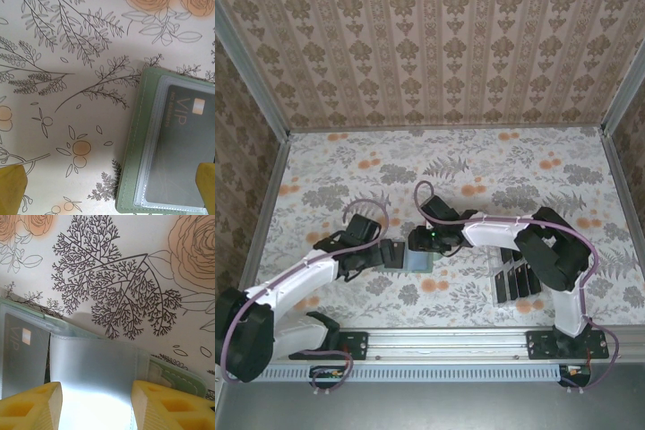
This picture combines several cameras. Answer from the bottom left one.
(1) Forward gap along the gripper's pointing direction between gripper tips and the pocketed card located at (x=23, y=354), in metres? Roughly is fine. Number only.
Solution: 0.04
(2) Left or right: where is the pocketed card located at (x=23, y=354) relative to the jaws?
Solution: left
